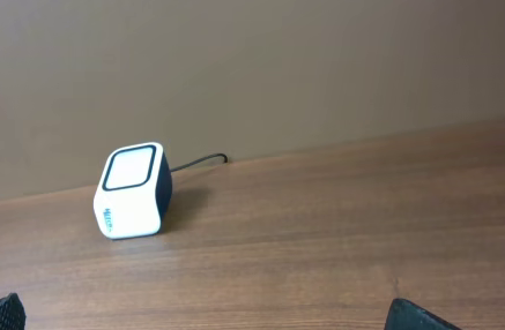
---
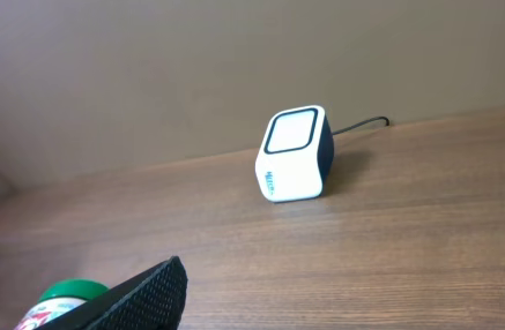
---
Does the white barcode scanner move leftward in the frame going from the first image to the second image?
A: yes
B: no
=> B
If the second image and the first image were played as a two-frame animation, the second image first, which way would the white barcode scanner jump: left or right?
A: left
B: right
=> A
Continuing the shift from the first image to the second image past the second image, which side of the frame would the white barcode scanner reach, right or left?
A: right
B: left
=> A
